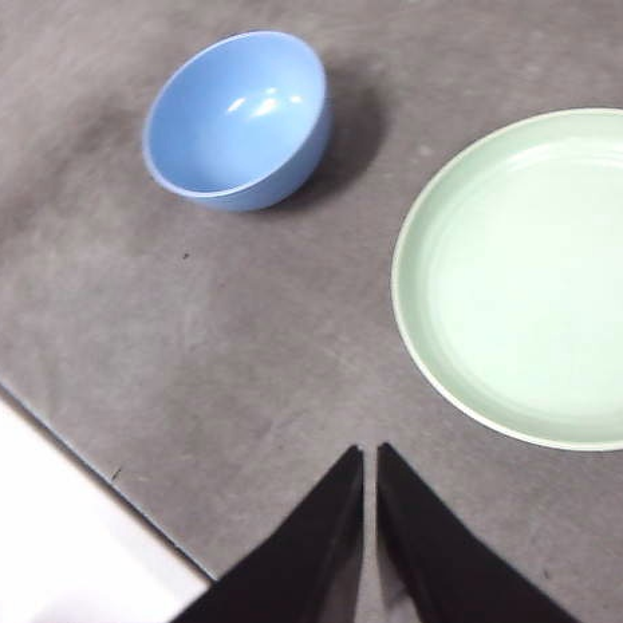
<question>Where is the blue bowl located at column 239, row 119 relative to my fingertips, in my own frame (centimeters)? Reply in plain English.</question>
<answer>Looks like 9.9 centimeters to the left, 4.7 centimeters up and 38.7 centimeters forward.</answer>
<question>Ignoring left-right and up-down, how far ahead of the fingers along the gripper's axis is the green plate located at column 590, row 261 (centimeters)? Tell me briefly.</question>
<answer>Roughly 23.0 centimeters ahead of the tips.</answer>
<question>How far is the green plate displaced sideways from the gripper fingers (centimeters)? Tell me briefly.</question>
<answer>Close to 12.7 centimeters to the right.</answer>
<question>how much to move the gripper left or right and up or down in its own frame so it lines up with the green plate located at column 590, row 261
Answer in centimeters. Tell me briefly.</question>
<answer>Shift 12.7 centimeters to the right and 2.2 centimeters down.</answer>
